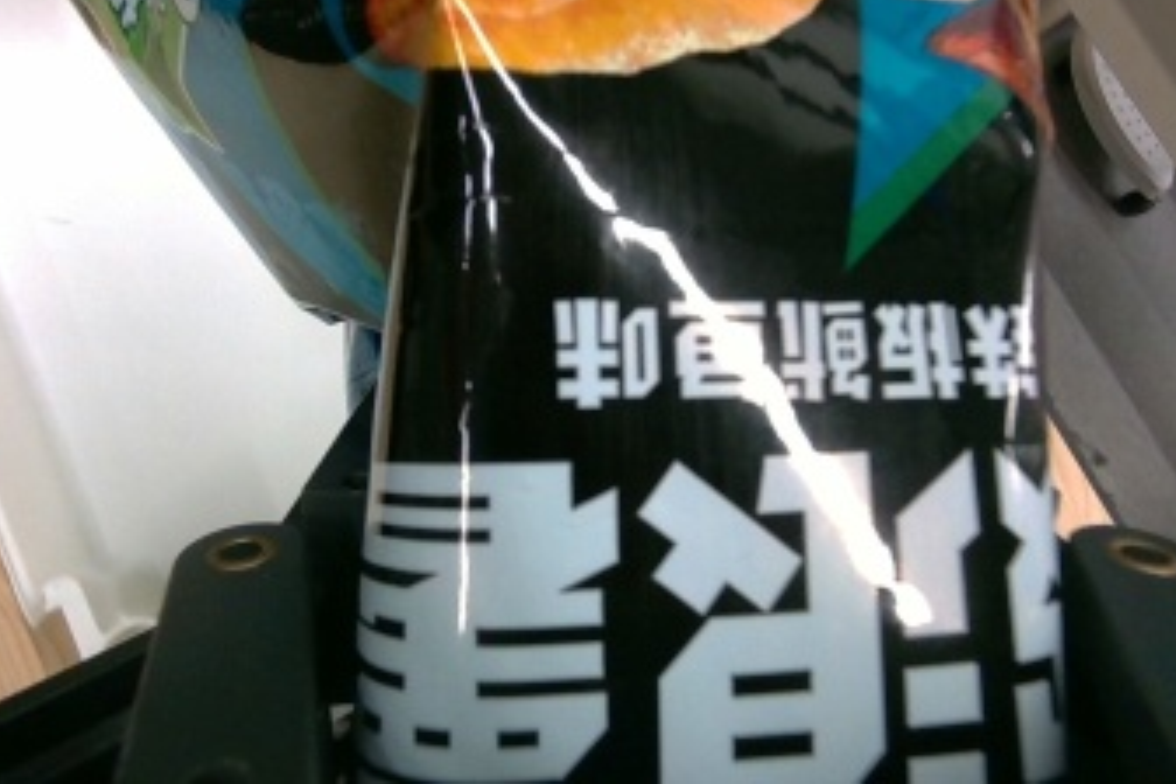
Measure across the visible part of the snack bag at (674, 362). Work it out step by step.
Actual span ≈ 5.3 cm
Opposite edges: (386, 371), (1029, 351)
Apparent span = √((1029 - 386)² + (371 - 351)²) = 643 px
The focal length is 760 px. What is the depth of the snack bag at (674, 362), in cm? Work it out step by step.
Depth = focal length · actual span / apparent span = 760 · 5.3 / 643 = 6.3 cm
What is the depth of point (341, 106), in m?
0.065
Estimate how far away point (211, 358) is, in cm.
28.1
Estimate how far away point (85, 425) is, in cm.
25.9
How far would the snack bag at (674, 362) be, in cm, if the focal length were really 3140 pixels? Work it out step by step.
Depth = focal length · actual span / apparent span = 3140 · 5.3 / 643 = 25.9 cm
